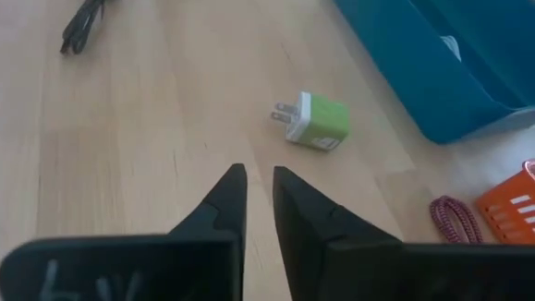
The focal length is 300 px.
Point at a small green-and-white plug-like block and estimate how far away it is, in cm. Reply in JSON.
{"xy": [316, 119], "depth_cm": 21.7}
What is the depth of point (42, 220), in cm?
17.1
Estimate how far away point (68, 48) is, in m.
0.230
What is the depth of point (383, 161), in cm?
25.2
